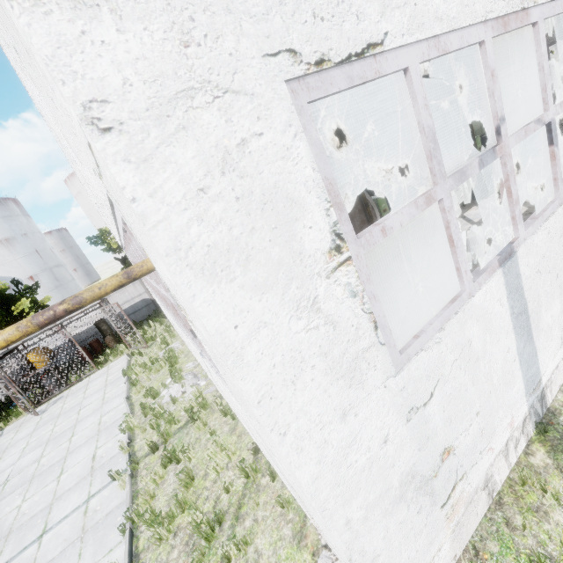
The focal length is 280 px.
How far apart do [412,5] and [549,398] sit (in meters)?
5.45

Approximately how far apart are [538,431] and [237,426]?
5.70 m

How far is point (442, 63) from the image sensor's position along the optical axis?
1839cm

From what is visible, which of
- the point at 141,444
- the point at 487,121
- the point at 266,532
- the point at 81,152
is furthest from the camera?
the point at 141,444

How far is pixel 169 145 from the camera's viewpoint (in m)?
1.51

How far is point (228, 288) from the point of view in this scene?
1723mm

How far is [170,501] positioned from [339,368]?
5879 mm

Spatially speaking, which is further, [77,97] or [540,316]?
[540,316]

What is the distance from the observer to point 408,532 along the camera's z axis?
9.18 feet

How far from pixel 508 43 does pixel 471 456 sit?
2637 cm

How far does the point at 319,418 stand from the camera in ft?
7.03

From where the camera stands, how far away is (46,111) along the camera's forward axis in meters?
3.35

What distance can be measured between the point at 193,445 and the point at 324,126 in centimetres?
2169

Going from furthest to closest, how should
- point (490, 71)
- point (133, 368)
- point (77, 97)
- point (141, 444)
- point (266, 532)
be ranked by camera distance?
point (133, 368), point (141, 444), point (266, 532), point (490, 71), point (77, 97)

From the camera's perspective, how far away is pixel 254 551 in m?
4.29

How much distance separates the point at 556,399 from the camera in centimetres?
436

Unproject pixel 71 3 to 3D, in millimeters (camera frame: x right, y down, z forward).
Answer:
(-949, -1256, 1273)

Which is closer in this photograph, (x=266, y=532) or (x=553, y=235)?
(x=553, y=235)

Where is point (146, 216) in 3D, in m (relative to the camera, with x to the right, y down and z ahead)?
(-0.71, -0.34, 1.48)

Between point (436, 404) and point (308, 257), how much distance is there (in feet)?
7.16

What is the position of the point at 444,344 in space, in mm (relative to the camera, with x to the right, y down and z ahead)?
(1664, 642, 2871)

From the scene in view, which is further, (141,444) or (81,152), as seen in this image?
(141,444)

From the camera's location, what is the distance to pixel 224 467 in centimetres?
593
